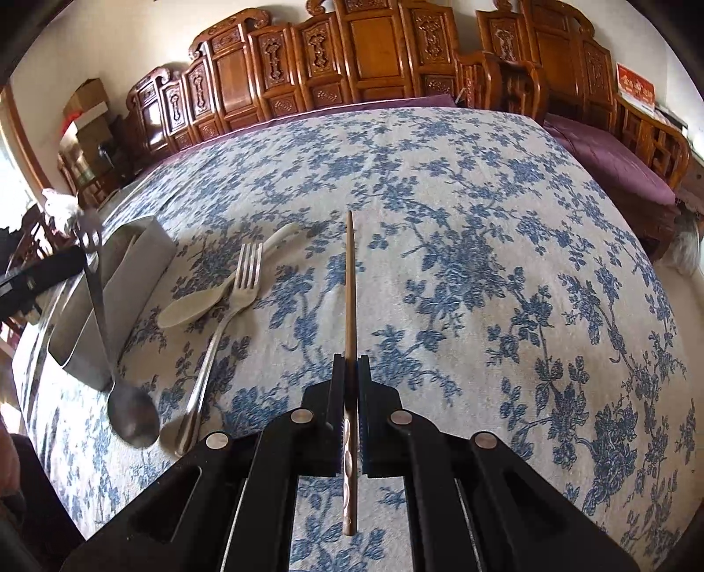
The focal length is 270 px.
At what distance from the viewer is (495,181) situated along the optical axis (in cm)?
24.8

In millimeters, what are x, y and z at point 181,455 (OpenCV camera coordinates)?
(-114, 107, 134)

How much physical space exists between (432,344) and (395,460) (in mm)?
100

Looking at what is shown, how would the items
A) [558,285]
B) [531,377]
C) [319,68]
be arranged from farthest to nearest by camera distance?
[319,68] > [558,285] > [531,377]

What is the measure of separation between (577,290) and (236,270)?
0.923 feet

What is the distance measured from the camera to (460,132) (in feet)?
1.13

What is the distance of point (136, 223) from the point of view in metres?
0.27

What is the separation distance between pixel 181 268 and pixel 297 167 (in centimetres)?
20.5

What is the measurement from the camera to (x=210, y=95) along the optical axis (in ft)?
3.27

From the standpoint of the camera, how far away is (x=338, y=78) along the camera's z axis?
2.900ft

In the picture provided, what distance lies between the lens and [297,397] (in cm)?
15.1

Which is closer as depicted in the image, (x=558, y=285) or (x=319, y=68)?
(x=558, y=285)

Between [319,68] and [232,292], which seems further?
[319,68]

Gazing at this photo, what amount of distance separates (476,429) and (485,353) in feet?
0.15

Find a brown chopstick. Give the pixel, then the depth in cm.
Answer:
[350,285], 15.6 cm

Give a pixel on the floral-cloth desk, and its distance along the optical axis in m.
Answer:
(484, 219), 0.213 m

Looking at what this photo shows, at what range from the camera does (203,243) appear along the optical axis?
274 mm

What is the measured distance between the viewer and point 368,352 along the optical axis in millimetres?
162

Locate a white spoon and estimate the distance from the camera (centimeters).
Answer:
(189, 307), 19.8 centimeters

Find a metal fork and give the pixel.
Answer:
(247, 276)

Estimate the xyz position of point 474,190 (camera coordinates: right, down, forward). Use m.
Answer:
(0.127, -0.110, 0.242)
